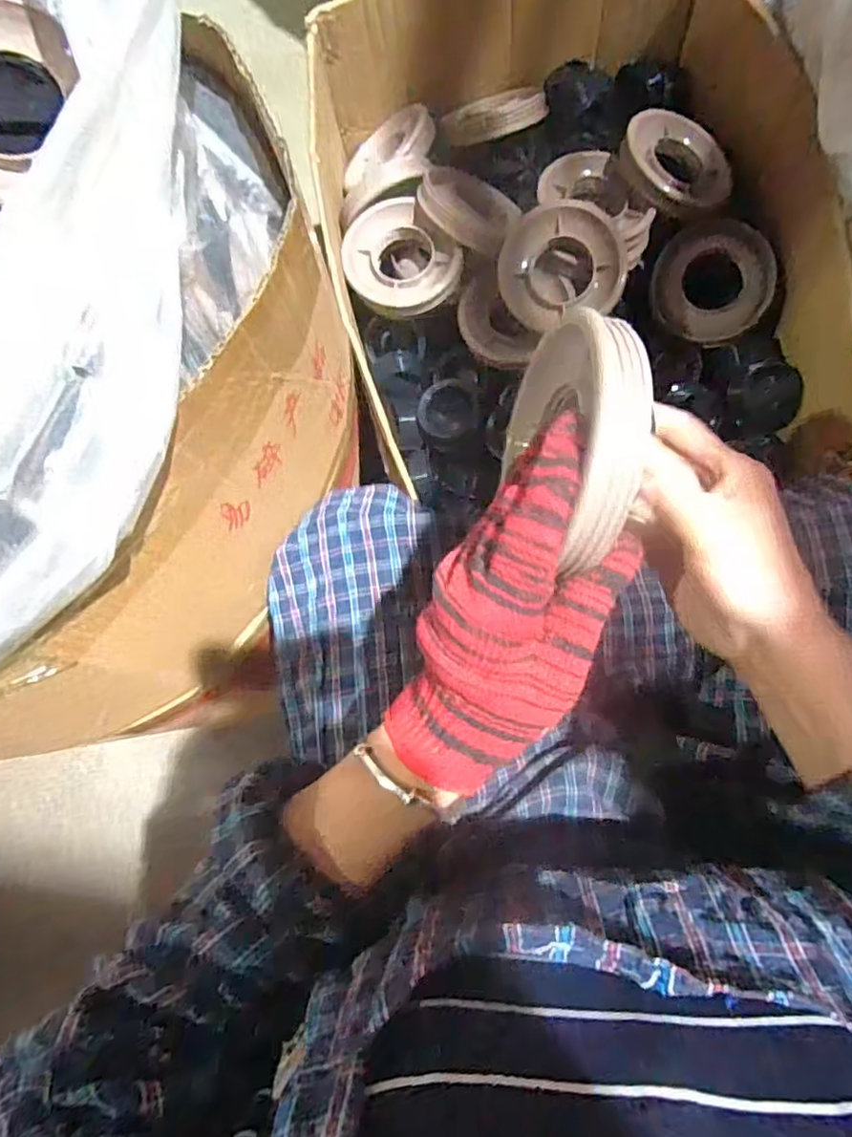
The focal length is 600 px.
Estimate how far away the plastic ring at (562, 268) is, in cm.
61.4
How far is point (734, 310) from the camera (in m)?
0.643
